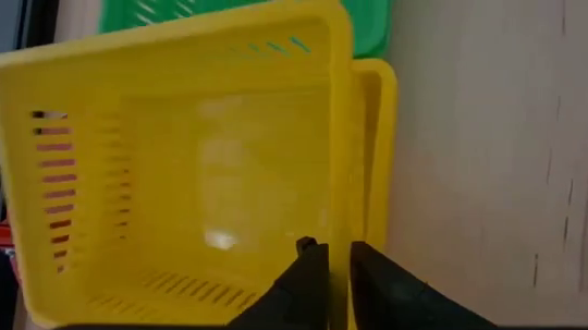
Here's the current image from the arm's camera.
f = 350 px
Question: To aim at the yellow basket @ (181, 163), must I shift up or down in what my camera sees?
[A] down [B] up
Answer: [B] up

Question: Determine the axial distance between the fingertips and the yellow basket @ (181, 163). Use inches. No need to be exact.
Answer: 3 in

